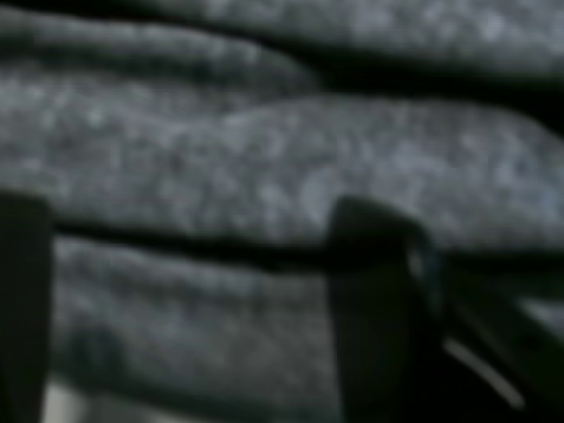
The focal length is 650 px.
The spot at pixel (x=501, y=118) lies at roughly 12.2 centimeters from the camera.
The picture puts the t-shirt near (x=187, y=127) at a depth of 12.2 centimeters.
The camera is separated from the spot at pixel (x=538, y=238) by 11.2 centimeters.
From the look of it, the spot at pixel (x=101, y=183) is 11.7 centimeters from the camera.
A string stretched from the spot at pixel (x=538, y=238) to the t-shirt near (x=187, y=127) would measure 6.3 centimeters.
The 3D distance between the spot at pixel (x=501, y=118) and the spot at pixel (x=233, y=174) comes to 4.8 centimeters.
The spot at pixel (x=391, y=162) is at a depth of 11.8 centimeters.
